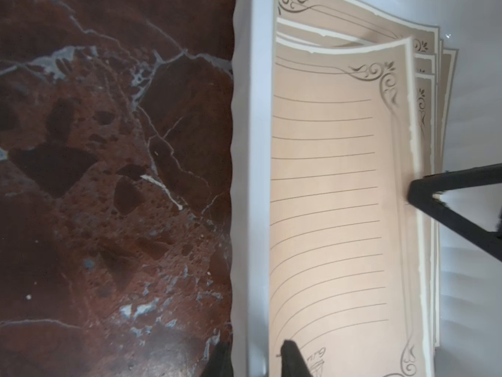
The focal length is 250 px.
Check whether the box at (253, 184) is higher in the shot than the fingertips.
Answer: yes
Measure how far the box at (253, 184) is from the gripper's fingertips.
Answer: 0.060 metres
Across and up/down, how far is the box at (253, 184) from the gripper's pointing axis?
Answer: left 0.001 metres, up 0.057 metres
